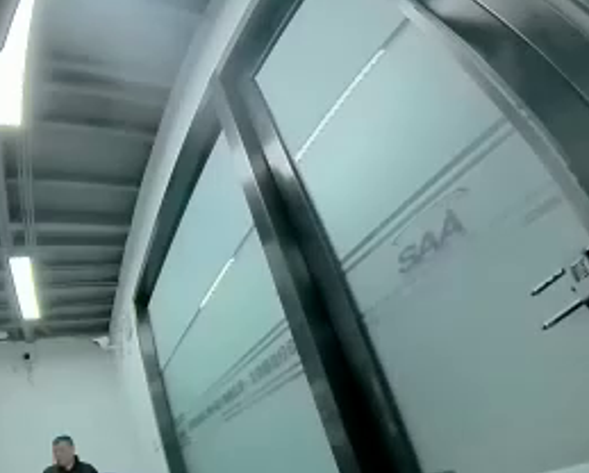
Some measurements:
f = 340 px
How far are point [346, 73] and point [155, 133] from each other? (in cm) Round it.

197

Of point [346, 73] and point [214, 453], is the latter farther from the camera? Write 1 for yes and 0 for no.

1

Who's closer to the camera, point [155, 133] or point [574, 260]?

point [574, 260]

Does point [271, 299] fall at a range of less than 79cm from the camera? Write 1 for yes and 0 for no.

0

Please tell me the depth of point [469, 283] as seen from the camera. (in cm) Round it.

68

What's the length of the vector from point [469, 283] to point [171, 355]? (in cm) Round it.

210

